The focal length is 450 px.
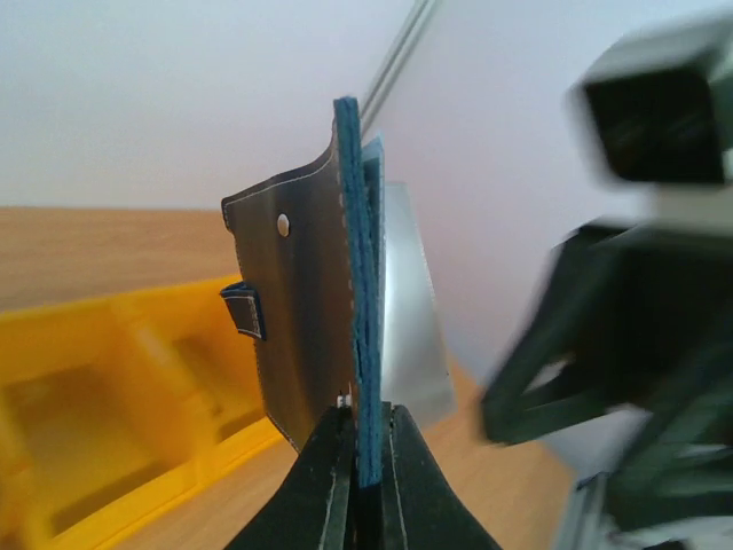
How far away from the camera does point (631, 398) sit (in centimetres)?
16.7

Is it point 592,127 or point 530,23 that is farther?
point 530,23

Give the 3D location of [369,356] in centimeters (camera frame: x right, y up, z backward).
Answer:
(0.1, -1.3, -6.7)

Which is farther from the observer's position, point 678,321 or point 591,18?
point 591,18

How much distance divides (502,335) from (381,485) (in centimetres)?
76.3

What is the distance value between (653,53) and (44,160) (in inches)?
24.28

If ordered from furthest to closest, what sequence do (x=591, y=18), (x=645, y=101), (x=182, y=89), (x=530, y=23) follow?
(x=530, y=23), (x=591, y=18), (x=182, y=89), (x=645, y=101)

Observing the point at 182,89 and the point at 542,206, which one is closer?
the point at 182,89

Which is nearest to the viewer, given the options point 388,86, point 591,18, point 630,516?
point 630,516

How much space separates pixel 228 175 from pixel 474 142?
1.410 ft

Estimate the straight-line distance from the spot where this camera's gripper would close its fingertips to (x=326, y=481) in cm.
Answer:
3.3

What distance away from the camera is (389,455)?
0.233ft

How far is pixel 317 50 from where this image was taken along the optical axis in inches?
28.21

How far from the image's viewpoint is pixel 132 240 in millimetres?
595

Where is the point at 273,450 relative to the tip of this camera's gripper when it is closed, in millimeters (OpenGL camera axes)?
(-90, -145, -351)

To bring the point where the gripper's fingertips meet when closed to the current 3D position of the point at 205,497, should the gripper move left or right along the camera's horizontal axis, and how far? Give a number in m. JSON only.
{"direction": "left", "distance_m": 0.133}

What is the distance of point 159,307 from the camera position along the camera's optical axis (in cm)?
43.6

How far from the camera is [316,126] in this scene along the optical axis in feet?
2.737

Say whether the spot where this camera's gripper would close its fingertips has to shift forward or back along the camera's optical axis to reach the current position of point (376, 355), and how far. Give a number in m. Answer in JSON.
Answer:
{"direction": "back", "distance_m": 0.028}

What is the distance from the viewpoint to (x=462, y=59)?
784mm

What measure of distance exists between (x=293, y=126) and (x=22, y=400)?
1.912ft

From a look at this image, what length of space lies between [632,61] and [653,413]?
3.69 inches

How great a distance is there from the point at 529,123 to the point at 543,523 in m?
0.590

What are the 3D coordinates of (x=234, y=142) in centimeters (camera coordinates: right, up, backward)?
(-20.7, 20.8, -72.0)

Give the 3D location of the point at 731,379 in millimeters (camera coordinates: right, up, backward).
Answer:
(83, -24, -100)

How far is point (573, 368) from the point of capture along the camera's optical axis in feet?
0.543

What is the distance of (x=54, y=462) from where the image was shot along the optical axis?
1.103 feet
